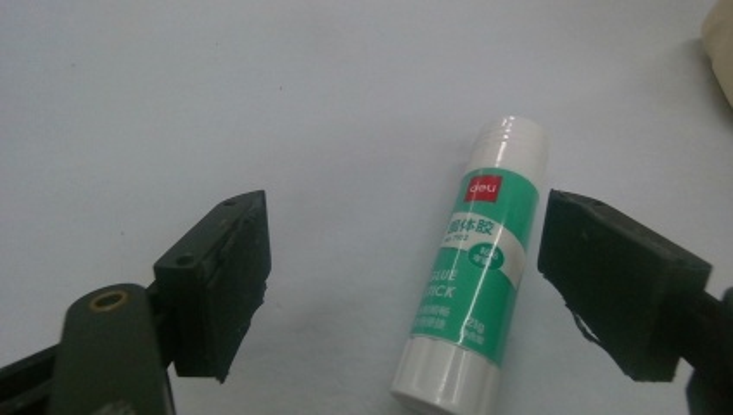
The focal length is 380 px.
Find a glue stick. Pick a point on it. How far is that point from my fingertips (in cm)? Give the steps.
Where the fingertips would meet: at (400, 228), depth ≈ 11.2 cm
Glue stick: at (446, 377), depth ≈ 8.5 cm
Forward = object depth - fingertip depth = 8.5 - 11.2 = -2.7 cm
Right of the fingertips ≈ 0.8 cm
Down from the fingertips ≈ 3.3 cm
Straight-line distance = √(forward² + right² + down²) = √((-2.7)² + 0.8² + 3.3²) = 4.3 cm
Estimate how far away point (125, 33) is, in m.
0.199
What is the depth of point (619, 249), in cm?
7.0
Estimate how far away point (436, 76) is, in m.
0.178
